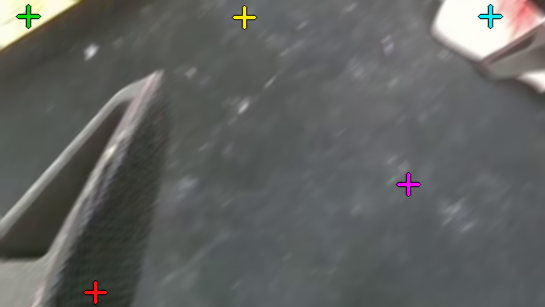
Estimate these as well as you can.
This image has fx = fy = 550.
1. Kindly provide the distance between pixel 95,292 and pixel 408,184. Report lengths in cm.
Around 26 cm.
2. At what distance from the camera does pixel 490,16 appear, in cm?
Around 34 cm.
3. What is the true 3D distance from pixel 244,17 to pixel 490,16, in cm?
Around 16 cm.
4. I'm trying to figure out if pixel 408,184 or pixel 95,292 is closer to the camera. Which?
Pixel 95,292.
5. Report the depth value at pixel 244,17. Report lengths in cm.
Around 34 cm.
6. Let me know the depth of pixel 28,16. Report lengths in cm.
Around 30 cm.
